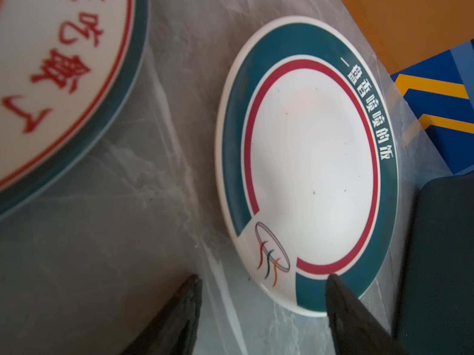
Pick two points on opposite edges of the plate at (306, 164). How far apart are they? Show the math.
Real span: about 16.8 cm
Edge pixels: (297, 16), (315, 315)
Span in the image = sqrt((315 - 297)^2 + (315 - 16)^2) = 300 px
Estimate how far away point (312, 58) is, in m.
0.145
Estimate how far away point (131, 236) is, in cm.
8.5
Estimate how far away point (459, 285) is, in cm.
17.6
